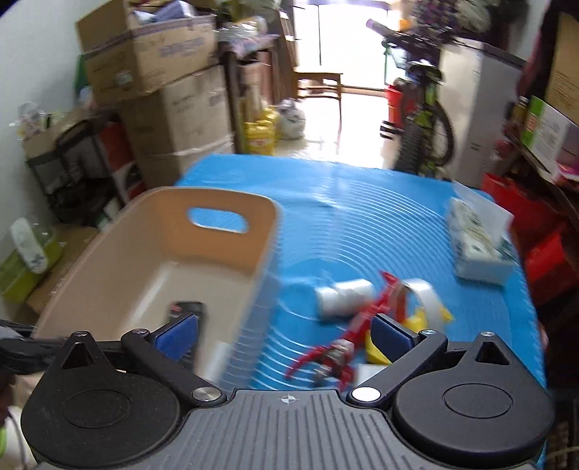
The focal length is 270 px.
From the camera, how far is the mat @ (x=362, y=203) (mm)? Leave out the unit. Answer: 458
From the camera, how far is pixel (x=281, y=430) (mm)? Leave out the unit. Answer: 47
From the camera, how far is the white tissue pack @ (x=478, y=242) (mm)? Leave out the unit. Answer: 308
From the camera, how far is pixel (x=390, y=331) (mm)? Leave out the unit. Answer: 108
From the camera, how far is the tape dispenser @ (x=420, y=289) (mm)? Leave out the unit. Answer: 234
From the camera, how far is pixel (x=195, y=98) (mm)? Leave out the unit. Answer: 842
Distance from camera to pixel (x=381, y=77): does it exceed 4000 mm? (yes/no) Answer: No.
Need to know how much deeper pixel (x=121, y=80) is than pixel (x=116, y=272). I need it in mm. Leave out the unit. Answer: 297
